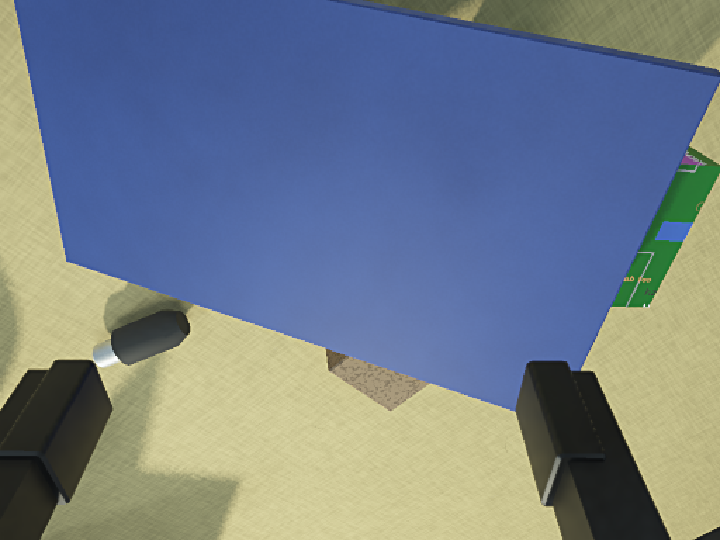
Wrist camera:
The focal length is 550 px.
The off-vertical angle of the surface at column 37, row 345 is 90°.
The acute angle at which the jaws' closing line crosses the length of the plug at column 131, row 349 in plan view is 21°.
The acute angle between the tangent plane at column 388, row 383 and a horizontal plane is 0°.
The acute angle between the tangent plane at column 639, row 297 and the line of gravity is 90°.
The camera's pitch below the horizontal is 55°.
